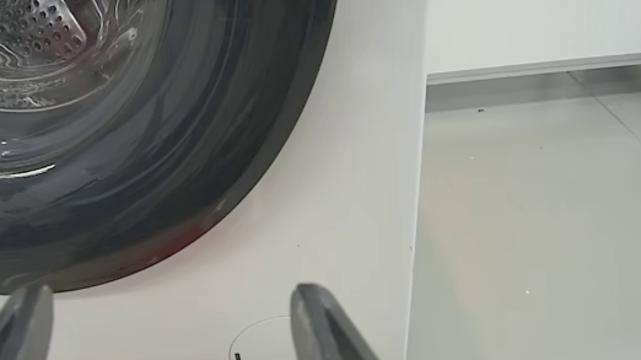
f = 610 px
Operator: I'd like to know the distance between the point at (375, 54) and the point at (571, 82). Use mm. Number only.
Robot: 966
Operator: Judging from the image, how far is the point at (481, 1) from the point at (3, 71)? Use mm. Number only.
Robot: 801
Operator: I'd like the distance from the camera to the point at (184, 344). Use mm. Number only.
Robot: 542
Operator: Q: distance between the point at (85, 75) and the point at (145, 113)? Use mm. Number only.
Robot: 58
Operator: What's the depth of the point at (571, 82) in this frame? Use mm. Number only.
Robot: 1301
